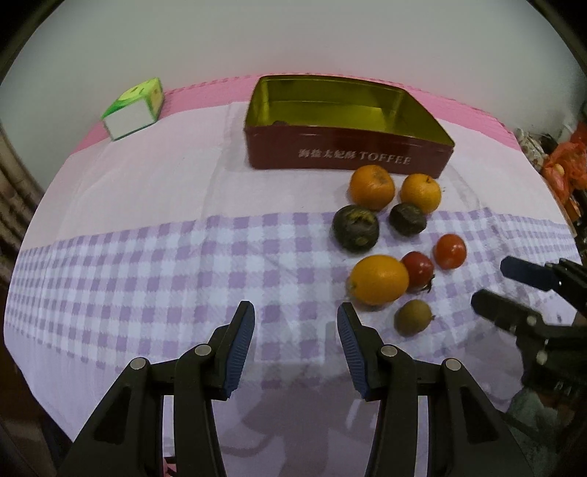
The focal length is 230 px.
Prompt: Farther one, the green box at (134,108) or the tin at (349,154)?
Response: The green box is more distant.

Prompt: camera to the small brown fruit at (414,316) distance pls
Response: About 13.3 cm.

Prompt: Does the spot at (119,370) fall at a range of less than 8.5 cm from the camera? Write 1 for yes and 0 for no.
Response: 0

